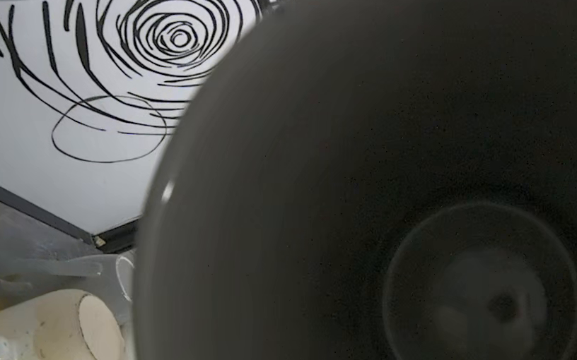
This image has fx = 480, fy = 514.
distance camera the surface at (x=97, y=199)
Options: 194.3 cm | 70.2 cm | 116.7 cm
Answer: 70.2 cm
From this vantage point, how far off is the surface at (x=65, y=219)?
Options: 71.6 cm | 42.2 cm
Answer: 71.6 cm
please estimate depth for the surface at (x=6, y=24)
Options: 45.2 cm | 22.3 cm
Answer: 45.2 cm
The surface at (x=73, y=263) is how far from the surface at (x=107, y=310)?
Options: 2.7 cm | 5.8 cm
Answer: 5.8 cm
